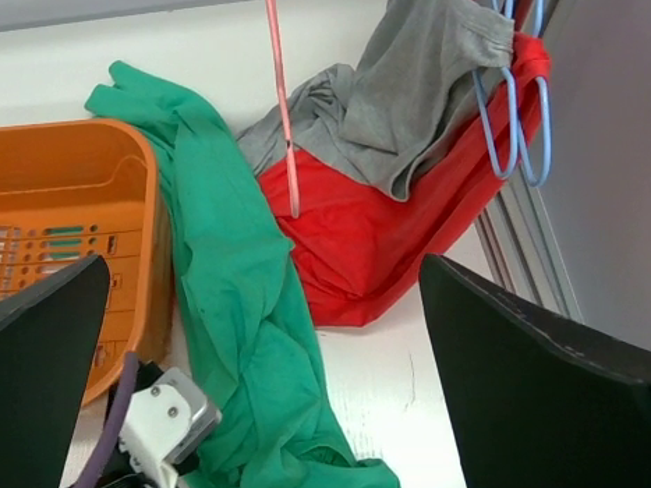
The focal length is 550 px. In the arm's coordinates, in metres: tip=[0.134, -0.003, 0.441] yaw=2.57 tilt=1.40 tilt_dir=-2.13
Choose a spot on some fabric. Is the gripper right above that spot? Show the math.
Fabric: pixel (279, 455)
Spot straight below the gripper: (308, 438)
Error right in the picture: about -0.023 m
Error up in the picture: about -0.017 m
Picture right, in the arm's axes = (cos(yaw), sin(yaw)) = (cos(2.57), sin(2.57)) = (-0.841, 0.541)
Picture up, in the arm's axes = (-sin(yaw), cos(yaw)) = (-0.541, -0.841)
Move = error right * picture right + error up * picture up = -0.023 * (-0.841, 0.541) + (-0.017) * (-0.541, -0.841) = (0.029, 0.002) m
Target = tip + move = (0.134, -0.003) + (0.029, 0.002) = (0.163, -0.001) m
Length of the move = sqrt(0.029^2 + 0.002^2) = 0.029 m
Lined up (within 0.02 m)? 0.029 >= 0.02, so no
